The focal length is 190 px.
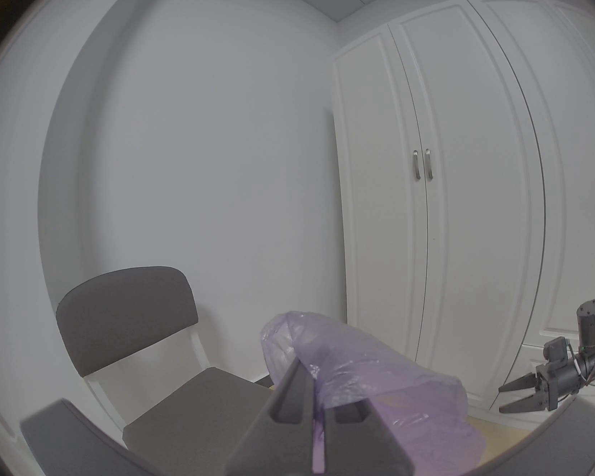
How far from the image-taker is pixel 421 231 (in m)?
0.594

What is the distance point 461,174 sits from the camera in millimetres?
461

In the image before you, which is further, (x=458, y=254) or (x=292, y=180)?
(x=292, y=180)

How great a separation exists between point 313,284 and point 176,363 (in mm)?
789

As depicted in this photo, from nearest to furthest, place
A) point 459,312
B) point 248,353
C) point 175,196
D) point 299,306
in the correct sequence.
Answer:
point 459,312 → point 175,196 → point 248,353 → point 299,306

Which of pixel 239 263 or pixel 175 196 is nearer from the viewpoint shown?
pixel 175 196

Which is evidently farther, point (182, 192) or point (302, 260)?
point (302, 260)

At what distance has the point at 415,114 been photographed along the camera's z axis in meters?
0.543

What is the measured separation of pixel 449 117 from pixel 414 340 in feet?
2.869

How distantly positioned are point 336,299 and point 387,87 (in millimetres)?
1193

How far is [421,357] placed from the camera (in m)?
0.598

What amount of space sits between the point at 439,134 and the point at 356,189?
40.8 cm

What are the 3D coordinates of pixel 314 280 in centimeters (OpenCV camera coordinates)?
(9.6, 24.3, 105.8)

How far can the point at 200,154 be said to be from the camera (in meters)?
0.689

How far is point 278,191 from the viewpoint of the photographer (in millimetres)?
924

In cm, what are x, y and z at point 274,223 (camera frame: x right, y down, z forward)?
(-11.0, -7.3, 90.9)

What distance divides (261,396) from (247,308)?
438mm

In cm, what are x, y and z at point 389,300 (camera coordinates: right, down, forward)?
(39.7, 26.6, 72.0)

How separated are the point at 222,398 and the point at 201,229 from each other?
586mm

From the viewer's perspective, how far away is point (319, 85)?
111.4 centimetres

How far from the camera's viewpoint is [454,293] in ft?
1.659

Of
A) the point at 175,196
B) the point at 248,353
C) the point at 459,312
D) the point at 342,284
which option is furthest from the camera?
the point at 342,284

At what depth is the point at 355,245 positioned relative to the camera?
844mm
